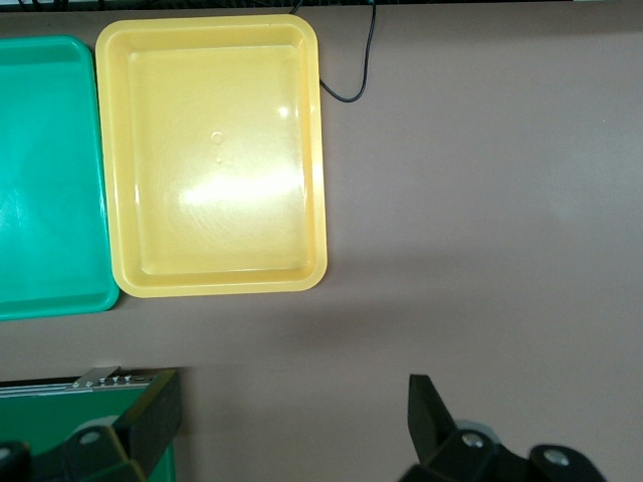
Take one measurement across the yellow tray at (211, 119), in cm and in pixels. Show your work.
Physical size ≈ 26.0 cm
Edges: (105, 160), (320, 150)
Size in the image = √((320 − 105)² + (160 − 150)²) = 215 px
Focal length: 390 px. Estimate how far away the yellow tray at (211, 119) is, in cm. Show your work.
Depth = focal length × physical size / size in the image = 390 × 26.0 / 215 = 47.2 cm
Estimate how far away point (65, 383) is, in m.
0.508
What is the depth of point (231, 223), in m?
0.502
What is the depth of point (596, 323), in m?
0.529
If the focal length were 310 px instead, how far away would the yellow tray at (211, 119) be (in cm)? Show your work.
Depth = focal length × physical size / size in the image = 310 × 26.0 / 215 = 37.5 cm
